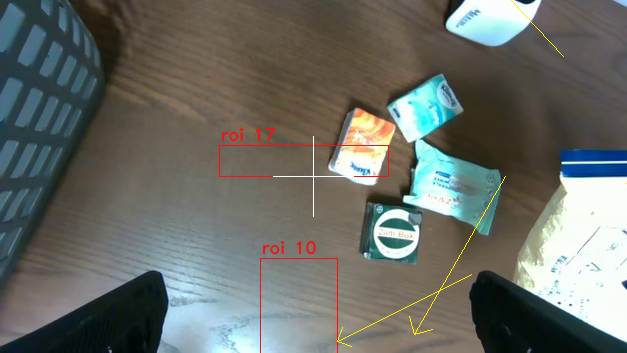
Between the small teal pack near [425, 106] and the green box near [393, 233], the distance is 15.1 cm.
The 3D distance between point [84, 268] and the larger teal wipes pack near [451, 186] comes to 39.8 cm.
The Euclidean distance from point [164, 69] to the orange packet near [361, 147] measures 22.7 cm.
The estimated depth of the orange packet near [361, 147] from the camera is 35.0 cm.
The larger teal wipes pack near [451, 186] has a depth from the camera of 36.8 cm.
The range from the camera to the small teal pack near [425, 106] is 36.8 cm.
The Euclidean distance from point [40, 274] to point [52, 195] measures 7.6 cm.
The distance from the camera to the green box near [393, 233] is 35.9 cm.
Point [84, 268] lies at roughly 31.3 cm from the camera.
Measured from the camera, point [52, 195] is 30.8 cm away.
